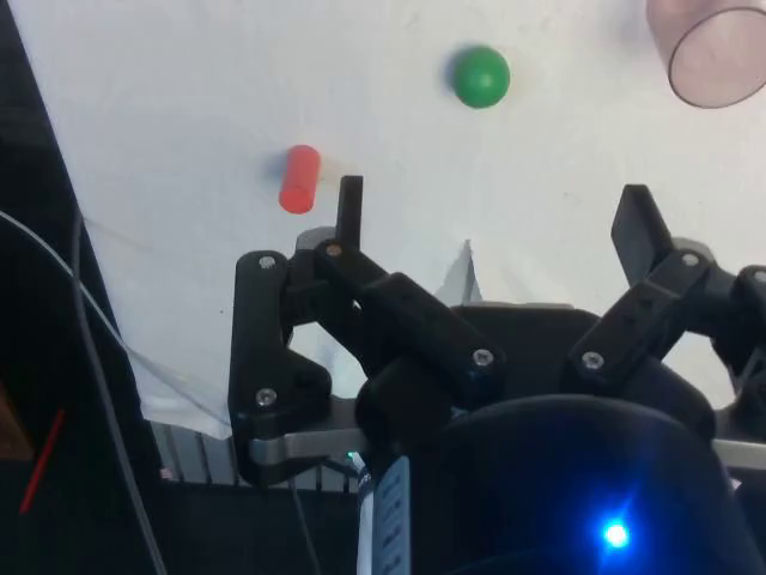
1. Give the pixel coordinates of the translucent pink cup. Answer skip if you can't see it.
712,48
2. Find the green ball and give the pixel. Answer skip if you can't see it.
482,74
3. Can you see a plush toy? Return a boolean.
false
